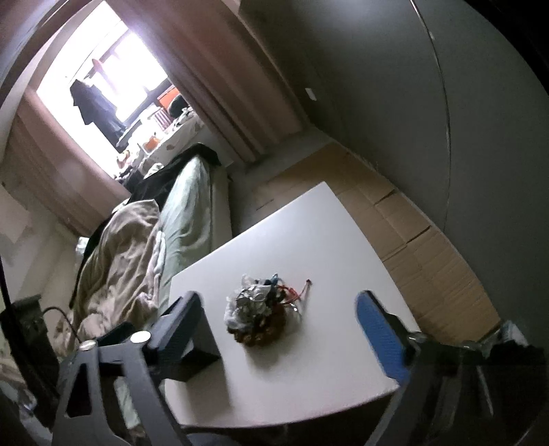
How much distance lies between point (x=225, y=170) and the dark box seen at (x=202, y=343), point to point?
approx. 1597 millimeters
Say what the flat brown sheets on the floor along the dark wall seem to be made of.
They seem to be made of cardboard.
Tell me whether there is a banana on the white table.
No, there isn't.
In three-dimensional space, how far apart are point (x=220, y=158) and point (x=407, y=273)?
approx. 1603 millimeters
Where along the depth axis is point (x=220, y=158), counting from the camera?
approx. 1663 millimeters
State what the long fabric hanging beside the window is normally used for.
It is a curtain, normally used to block light and give privacy.
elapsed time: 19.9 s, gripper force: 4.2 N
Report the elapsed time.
The elapsed time is 19.9 s.
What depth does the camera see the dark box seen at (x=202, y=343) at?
approx. 279 millimeters
